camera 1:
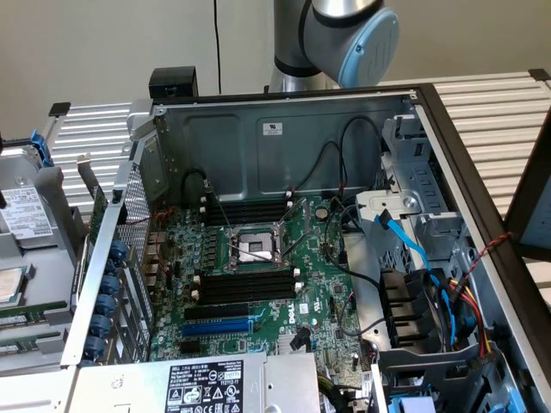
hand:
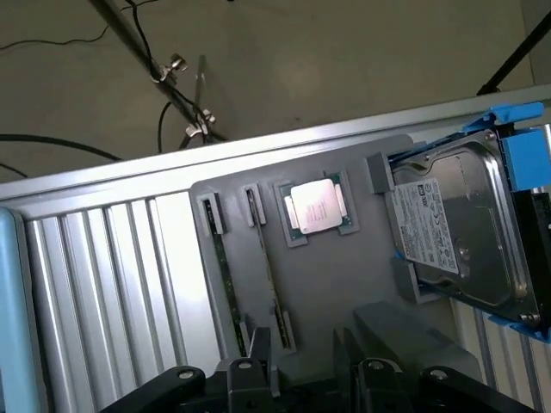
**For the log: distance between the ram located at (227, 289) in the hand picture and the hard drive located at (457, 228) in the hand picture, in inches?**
They're about 7.1 in apart.

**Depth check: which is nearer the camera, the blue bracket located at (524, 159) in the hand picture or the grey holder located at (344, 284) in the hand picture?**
The closer one is the blue bracket.

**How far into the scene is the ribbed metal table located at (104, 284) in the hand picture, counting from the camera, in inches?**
Roughly 11.8 in.

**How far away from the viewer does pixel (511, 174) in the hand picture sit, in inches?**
6.2 in or so.

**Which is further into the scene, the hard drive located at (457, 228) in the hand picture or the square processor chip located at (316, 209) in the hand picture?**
That would be the square processor chip.

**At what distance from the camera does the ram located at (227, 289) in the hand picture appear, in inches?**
It's about 11.2 in away.

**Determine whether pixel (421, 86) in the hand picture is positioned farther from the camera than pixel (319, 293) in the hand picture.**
yes

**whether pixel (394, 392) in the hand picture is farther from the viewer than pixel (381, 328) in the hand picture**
no

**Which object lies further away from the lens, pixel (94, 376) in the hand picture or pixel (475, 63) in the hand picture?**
Probably pixel (475, 63) in the hand picture.

